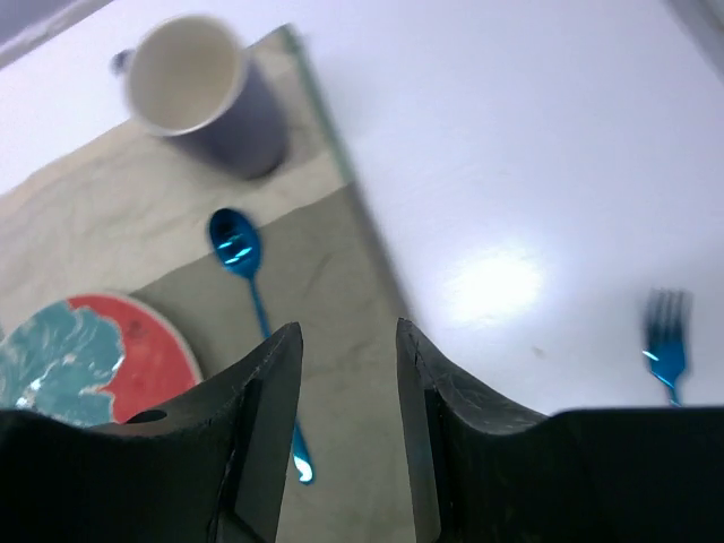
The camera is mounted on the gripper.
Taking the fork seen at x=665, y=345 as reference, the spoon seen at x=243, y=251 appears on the left side in the photo.
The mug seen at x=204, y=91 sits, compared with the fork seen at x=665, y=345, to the left in the photo.
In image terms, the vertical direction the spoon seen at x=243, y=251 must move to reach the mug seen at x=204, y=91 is up.
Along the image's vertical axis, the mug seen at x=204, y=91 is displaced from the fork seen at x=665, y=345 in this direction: up.
